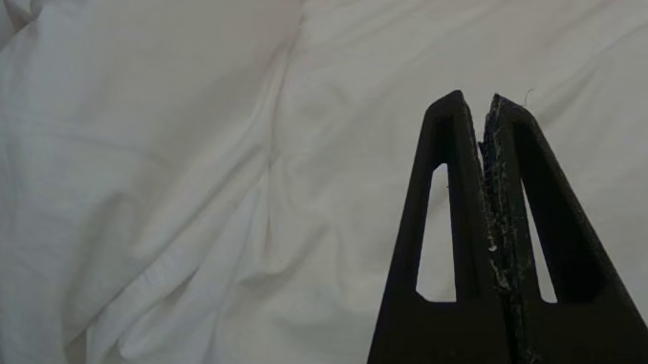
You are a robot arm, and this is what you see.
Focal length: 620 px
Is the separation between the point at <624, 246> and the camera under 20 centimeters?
no
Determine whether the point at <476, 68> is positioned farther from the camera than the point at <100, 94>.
yes
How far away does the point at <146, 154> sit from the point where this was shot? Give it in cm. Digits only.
35
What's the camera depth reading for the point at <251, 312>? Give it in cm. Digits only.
34
